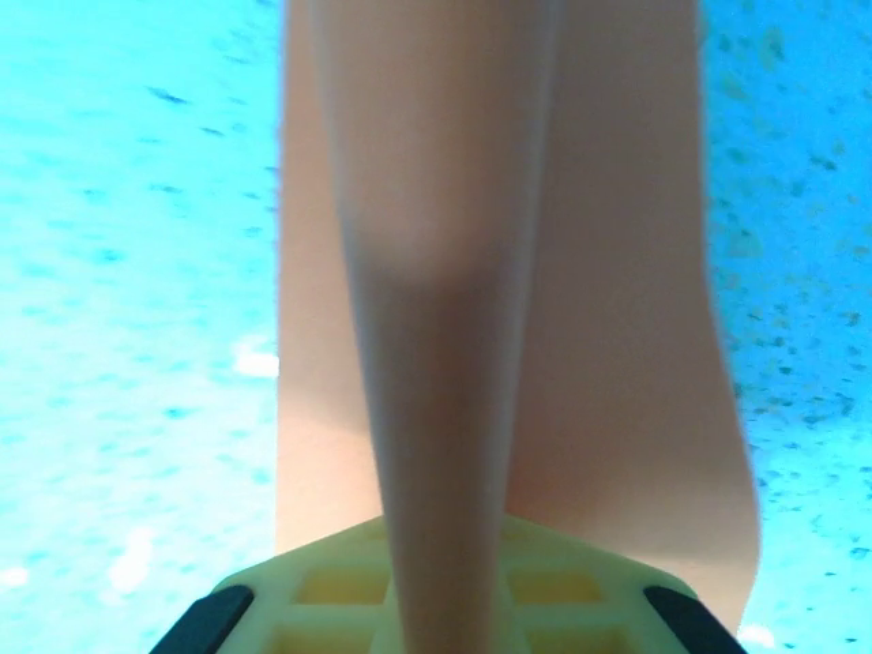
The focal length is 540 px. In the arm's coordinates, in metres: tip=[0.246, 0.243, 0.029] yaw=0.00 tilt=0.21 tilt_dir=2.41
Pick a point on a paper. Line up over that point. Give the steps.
Paper: at (600, 339)
Spot straight below the gripper: (460, 465)
Offset right in the picture: about 0.026 m
Offset up in the picture: about 0.030 m
Picture right, in the arm's axes = (cos(yaw), sin(yaw)) = (cos(0.00), sin(0.00)) = (1.000, 0.000)
Picture up, in the arm's axes = (-sin(yaw), cos(yaw)) = (0.000, 1.000)
Move = offset right * picture right + offset up * picture up = 0.026 * (1.000, 0.000) + 0.030 * (0.000, 1.000) = (0.026, 0.030) m
Goal = tip + move = (0.246, 0.243) + (0.026, 0.030) = (0.272, 0.273) m
Distance to move = sqrt(0.026^2 + 0.030^2) = 0.040 m
Lined up before the move (within 0.02 m)? 0.040 >= 0.02, so no
